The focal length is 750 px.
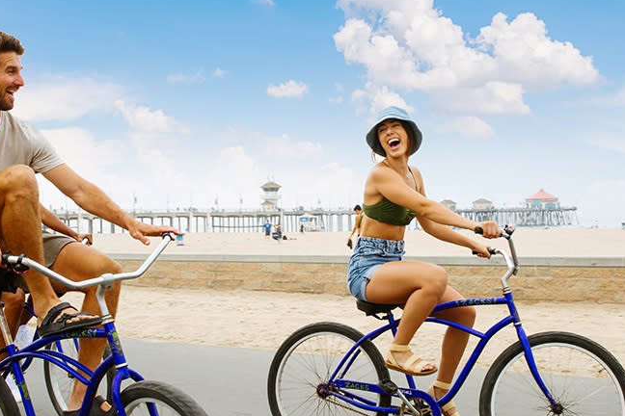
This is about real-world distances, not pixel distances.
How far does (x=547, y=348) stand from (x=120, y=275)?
2.00 meters

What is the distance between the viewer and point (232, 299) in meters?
13.5

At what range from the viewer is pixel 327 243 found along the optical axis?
130 ft

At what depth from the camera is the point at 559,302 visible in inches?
467

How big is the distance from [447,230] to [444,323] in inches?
23.2

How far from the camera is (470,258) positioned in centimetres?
1230

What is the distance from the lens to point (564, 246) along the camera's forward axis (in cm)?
2833

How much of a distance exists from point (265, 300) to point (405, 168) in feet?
31.0

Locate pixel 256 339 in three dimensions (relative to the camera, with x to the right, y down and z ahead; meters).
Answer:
(-0.68, 1.59, 9.01)

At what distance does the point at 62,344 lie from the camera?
3.31 metres

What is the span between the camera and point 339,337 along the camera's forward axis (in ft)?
13.2

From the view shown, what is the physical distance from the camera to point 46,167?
13.1ft

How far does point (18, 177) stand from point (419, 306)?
6.40ft

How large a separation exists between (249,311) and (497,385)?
8621 millimetres

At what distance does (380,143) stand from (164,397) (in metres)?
2.15

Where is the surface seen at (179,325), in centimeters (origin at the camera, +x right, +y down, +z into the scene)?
(-185, 164, 1049)

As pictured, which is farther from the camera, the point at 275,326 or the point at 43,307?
the point at 275,326

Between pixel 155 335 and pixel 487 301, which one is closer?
pixel 487 301

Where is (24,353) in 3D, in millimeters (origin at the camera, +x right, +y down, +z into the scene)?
(-1124, 573, 2954)

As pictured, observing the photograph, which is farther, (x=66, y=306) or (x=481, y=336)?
(x=481, y=336)

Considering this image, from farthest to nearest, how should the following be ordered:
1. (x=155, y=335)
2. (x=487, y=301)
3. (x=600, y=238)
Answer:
(x=600, y=238) > (x=155, y=335) > (x=487, y=301)

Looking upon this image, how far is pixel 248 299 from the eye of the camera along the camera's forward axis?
1360 centimetres

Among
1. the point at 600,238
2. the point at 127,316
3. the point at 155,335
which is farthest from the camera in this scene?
the point at 600,238
